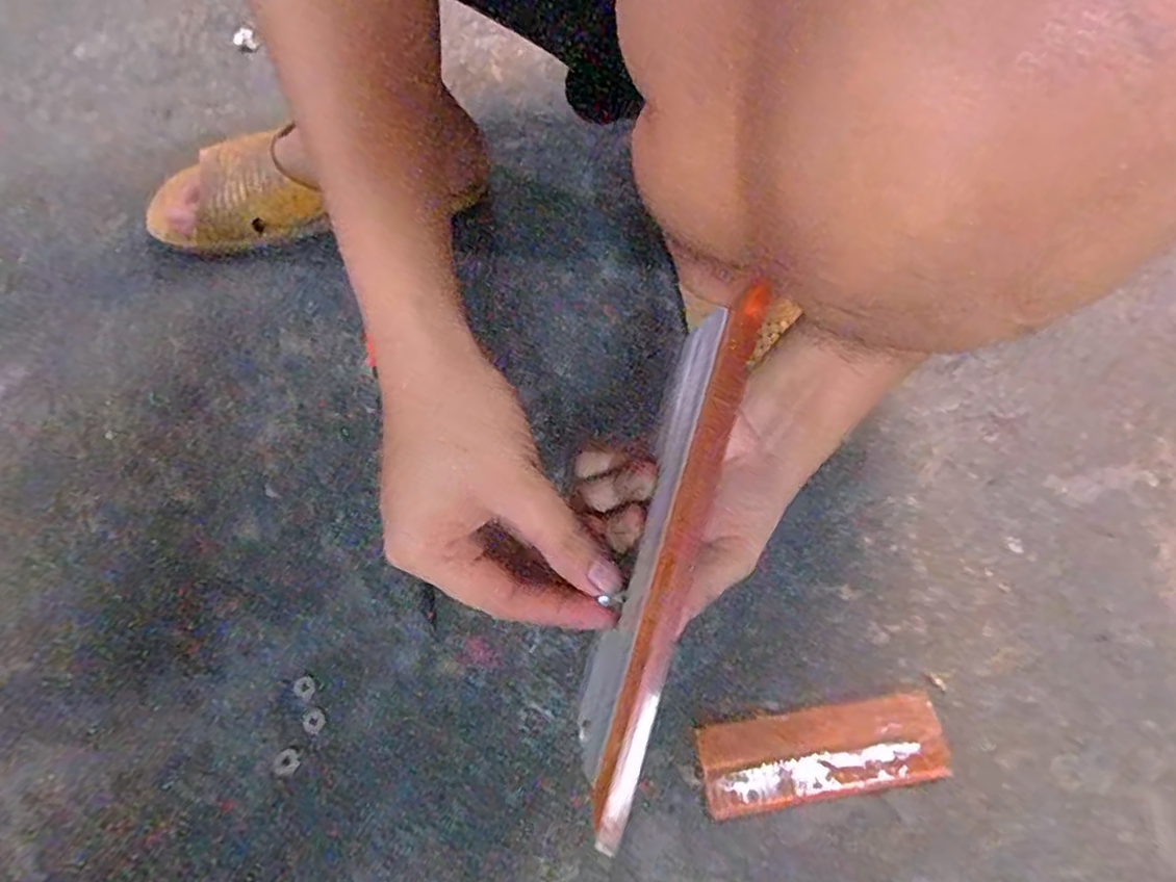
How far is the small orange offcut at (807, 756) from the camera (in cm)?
38.5
